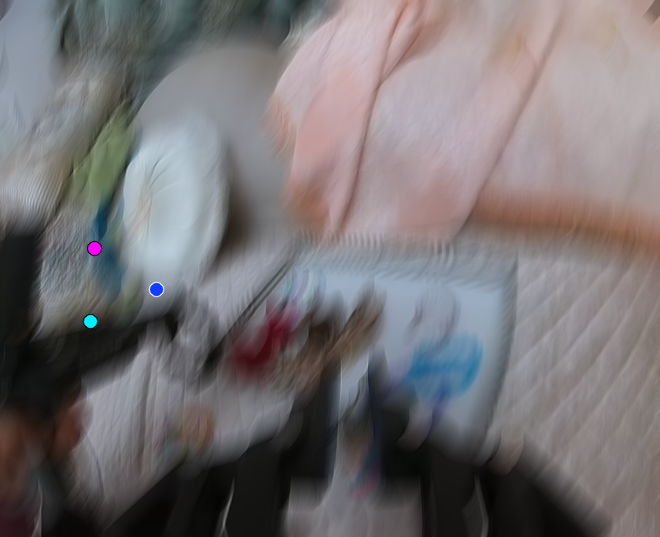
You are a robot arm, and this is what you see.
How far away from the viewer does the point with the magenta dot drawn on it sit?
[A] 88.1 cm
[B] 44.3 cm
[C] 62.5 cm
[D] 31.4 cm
C

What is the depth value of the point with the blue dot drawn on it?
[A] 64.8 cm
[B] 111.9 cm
A

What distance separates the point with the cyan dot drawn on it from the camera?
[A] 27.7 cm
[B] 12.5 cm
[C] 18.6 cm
C

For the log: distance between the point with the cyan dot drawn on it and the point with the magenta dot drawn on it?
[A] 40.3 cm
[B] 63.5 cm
B

